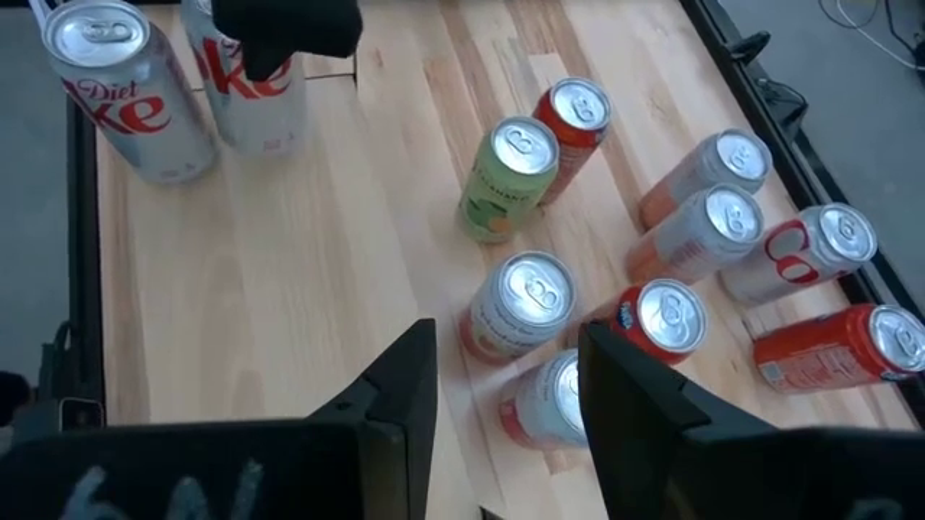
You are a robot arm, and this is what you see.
**Question:** Is the gripper more to the left than the silver-topped can seen at (x=515, y=317) is? Return a boolean.
**Answer:** true

**Question:** teleop check: sideways distance from claw to the silver can seen at (x=817, y=247) in meters? Use signs: + is left.
**Answer:** -0.284

**Question:** how far ahead of the gripper tips is the silver-topped can seen at (x=515, y=317) along its axis
(in meters)
**Answer:** 0.184

**Question:** How far in the gripper's pointing direction does the silver can seen at (x=817, y=247) lie beyond the fingertips in meters?
**Answer:** 0.275

